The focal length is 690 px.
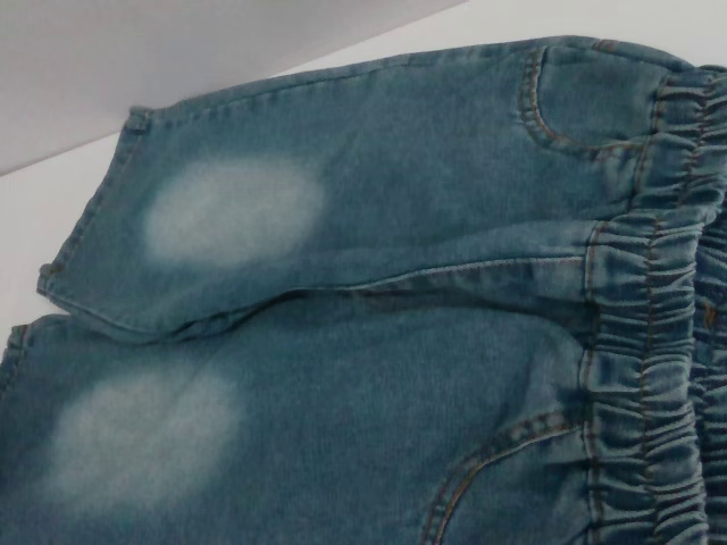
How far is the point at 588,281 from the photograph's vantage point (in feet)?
0.966

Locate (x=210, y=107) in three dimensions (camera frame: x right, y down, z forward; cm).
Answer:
(-13.0, -13.7, 56.1)

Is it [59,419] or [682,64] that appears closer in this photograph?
[682,64]

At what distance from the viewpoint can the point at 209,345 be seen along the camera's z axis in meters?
0.424

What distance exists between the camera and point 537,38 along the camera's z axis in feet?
1.361

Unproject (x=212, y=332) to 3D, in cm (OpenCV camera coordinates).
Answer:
(-9.7, 3.5, 42.5)

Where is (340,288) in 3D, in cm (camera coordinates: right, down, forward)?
(-1.6, 0.7, 37.2)

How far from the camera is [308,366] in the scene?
0.374 meters

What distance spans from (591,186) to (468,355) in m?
0.102

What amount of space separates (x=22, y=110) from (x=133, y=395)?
1.095 feet

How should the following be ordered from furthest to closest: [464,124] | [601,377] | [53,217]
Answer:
[53,217] → [464,124] → [601,377]

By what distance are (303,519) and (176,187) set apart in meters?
0.296

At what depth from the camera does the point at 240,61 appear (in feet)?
1.782

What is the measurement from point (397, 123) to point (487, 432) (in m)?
0.215

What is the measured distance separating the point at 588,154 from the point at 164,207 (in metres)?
0.324

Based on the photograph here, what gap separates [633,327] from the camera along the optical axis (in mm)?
285

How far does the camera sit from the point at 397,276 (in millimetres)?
358

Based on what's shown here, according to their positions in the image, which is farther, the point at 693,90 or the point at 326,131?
the point at 326,131

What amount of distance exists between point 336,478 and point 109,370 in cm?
21.0

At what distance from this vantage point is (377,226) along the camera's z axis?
0.402 metres

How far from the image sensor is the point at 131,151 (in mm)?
595

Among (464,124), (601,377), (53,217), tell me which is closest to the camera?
(601,377)

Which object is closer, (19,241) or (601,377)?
(601,377)
